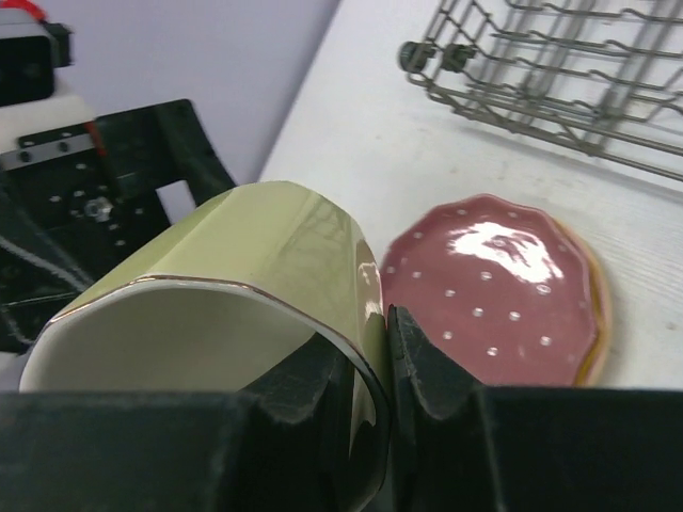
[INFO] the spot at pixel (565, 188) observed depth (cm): 40.2
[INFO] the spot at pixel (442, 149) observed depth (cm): 51.4
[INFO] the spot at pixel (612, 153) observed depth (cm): 37.8
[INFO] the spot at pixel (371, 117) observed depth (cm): 61.4
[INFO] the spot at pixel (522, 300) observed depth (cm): 36.3
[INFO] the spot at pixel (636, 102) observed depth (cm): 37.0
